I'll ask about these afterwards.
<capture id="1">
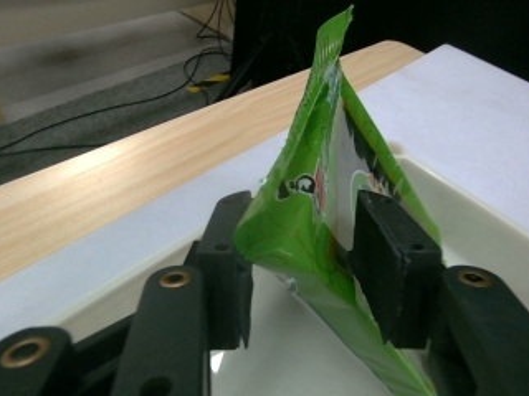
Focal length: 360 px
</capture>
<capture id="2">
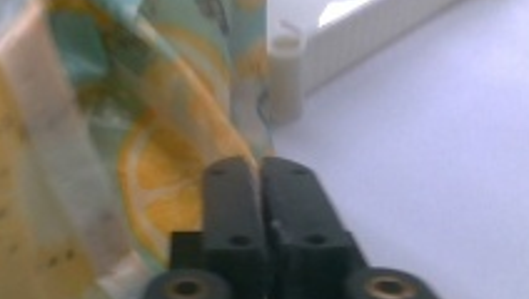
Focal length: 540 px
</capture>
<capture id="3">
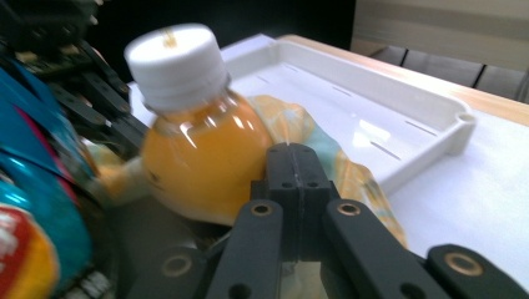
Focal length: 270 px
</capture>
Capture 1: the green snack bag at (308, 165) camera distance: 9 centimetres
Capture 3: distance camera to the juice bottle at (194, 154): 8 centimetres
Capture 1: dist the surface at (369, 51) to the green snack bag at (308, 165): 42 centimetres
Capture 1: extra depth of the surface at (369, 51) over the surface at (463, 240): 24 centimetres
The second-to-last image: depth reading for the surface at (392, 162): 23 centimetres
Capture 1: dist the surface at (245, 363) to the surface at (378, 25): 133 centimetres
